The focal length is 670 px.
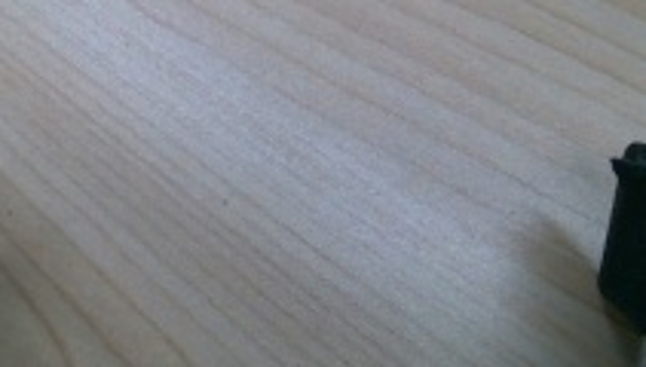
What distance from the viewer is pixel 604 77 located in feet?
0.378

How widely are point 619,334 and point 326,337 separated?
0.040m

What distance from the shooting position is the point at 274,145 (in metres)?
0.103

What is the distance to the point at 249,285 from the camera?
0.095 metres

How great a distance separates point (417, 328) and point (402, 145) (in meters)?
0.028

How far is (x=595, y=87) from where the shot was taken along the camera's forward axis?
4.50 inches

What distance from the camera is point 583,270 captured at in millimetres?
103

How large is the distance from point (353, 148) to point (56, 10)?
0.056 metres

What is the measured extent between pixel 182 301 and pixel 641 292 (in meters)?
0.057

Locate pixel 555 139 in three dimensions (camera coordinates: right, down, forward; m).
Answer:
(0.036, -0.007, 0.110)

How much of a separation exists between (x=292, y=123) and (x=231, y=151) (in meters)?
0.011

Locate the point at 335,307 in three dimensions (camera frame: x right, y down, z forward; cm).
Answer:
(0.1, 1.7, 9.6)

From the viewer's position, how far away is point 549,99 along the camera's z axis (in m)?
0.113

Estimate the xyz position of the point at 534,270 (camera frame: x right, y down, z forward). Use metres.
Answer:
(0.029, 0.012, 0.102)

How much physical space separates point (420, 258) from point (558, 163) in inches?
1.08

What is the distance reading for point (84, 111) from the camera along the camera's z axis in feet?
0.333

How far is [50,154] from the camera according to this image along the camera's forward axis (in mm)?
98

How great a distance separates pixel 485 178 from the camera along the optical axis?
106 mm
